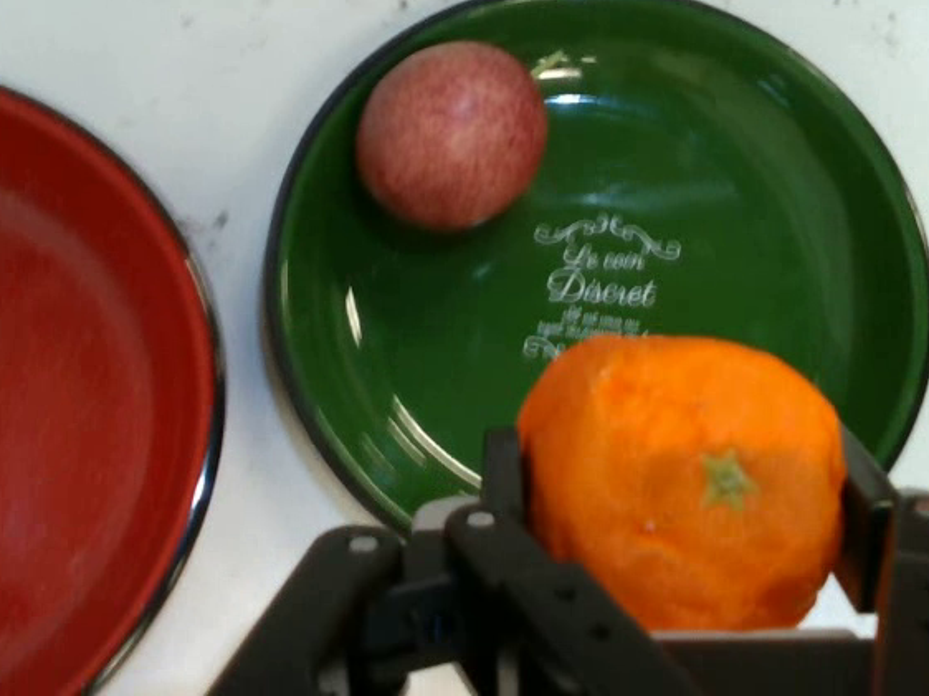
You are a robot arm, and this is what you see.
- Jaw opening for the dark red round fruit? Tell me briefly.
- I'd put it at 0.064 m.
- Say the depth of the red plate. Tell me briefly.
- About 0.340 m from the camera.
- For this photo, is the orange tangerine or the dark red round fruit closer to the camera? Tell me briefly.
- The nearer one is the orange tangerine.
